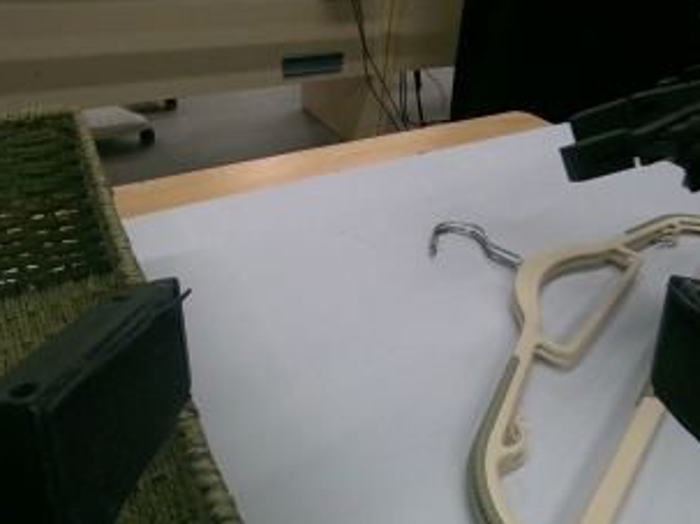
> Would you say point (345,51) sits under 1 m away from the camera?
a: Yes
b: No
b
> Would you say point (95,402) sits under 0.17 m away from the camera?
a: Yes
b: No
a
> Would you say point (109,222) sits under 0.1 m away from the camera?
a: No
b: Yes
a
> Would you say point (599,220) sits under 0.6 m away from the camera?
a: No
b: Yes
b
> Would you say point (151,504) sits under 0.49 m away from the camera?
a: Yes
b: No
a
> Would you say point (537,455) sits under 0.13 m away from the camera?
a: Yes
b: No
b
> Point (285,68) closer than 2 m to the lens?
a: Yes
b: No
a
